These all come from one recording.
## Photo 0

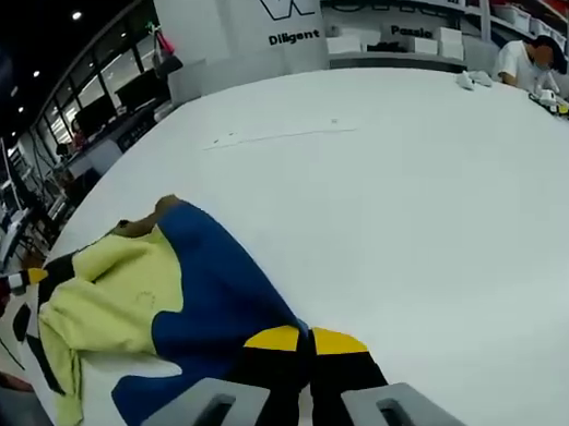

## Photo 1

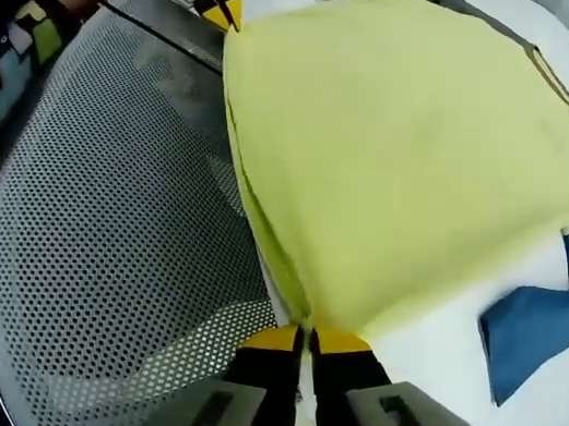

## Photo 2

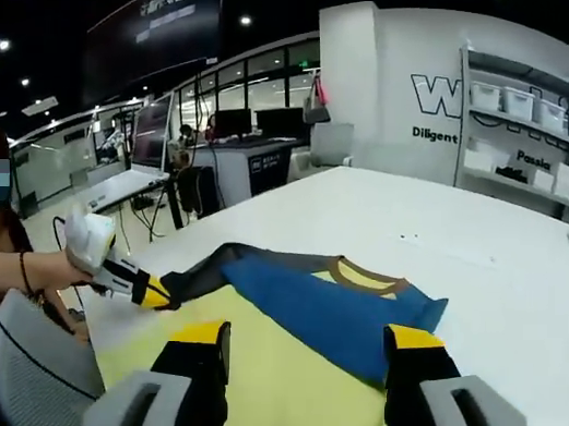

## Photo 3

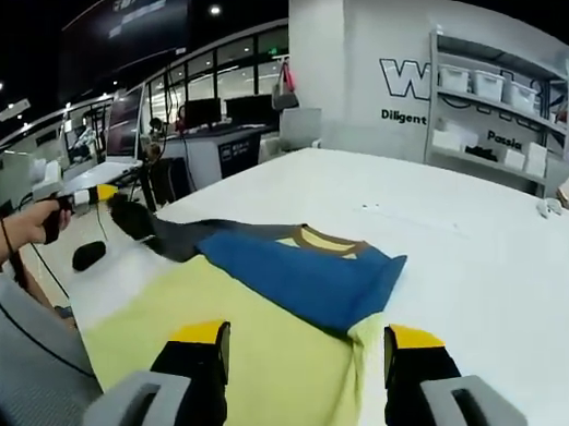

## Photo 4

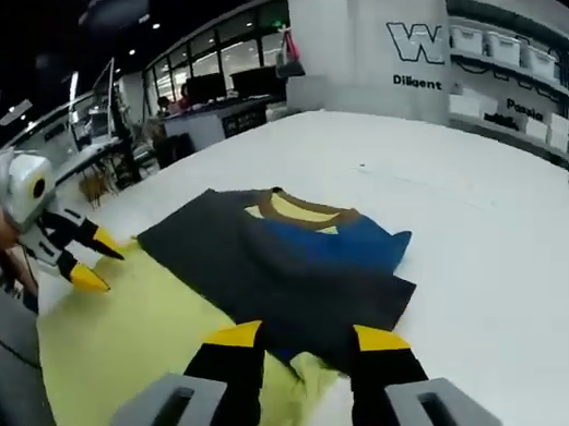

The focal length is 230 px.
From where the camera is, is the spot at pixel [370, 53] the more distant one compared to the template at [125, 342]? yes
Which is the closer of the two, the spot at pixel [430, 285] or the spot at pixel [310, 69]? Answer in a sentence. In the comparison between the spot at pixel [430, 285] and the spot at pixel [310, 69], the closer to the camera is the spot at pixel [430, 285].
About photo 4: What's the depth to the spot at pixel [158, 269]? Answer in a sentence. The distance from the camera to the spot at pixel [158, 269] comes out to 9.2 inches.
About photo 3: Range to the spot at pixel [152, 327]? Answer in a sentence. Looking through the camera, the spot at pixel [152, 327] is about 9.5 inches away.
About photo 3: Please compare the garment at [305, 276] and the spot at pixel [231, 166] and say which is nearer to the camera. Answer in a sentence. In the depth comparison of the garment at [305, 276] and the spot at pixel [231, 166], the closer one is the garment at [305, 276].
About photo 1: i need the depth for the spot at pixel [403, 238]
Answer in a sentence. The estimated depth of the spot at pixel [403, 238] from the camera is 4.3 inches.
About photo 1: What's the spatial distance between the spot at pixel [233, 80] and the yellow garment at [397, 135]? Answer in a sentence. A straight line from the spot at pixel [233, 80] to the yellow garment at [397, 135] would be 5.9 inches long.
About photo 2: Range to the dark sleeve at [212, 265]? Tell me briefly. The dark sleeve at [212, 265] sits 15.6 inches from the camera.
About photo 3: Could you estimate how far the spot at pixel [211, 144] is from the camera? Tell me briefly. The spot at pixel [211, 144] sits 82.6 inches from the camera.
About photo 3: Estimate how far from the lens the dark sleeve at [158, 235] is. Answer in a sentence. The image puts the dark sleeve at [158, 235] at a depth of 16.4 inches.
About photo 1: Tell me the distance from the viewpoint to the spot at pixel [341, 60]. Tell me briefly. The depth of the spot at pixel [341, 60] is 6.0 inches.
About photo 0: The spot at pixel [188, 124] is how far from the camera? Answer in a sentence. The estimated depth of the spot at pixel [188, 124] from the camera is 24.6 inches.
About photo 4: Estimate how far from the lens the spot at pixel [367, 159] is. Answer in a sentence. From where the picture was taken, the spot at pixel [367, 159] is about 17.0 inches away.
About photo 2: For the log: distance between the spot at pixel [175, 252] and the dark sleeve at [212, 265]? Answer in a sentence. The actual distance between the spot at pixel [175, 252] and the dark sleeve at [212, 265] is close to 5.0 inches.
